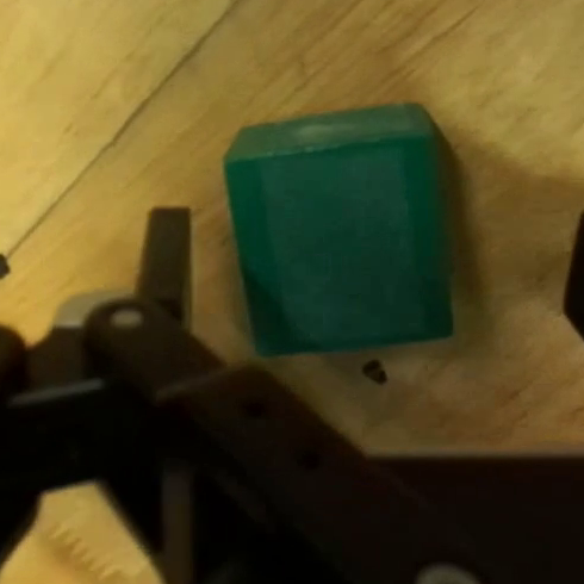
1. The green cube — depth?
14.6 cm.
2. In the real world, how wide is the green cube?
3.6 cm.
